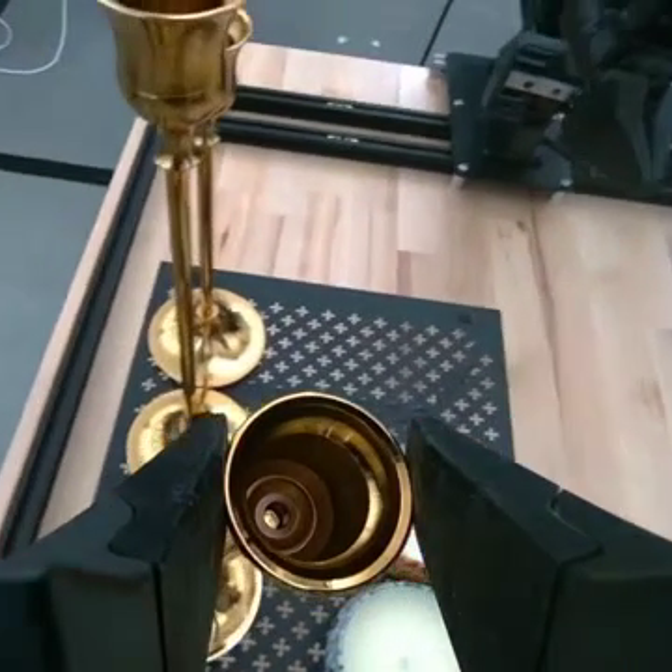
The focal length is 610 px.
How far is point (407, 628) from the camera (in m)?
0.25
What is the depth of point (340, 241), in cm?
58.5
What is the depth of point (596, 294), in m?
0.57
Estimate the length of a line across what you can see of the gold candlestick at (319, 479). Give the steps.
Actual span ≈ 3.3 cm
Endpoints: (319, 392), (319, 590)
Apparent span = 590 − 392 = 198 px
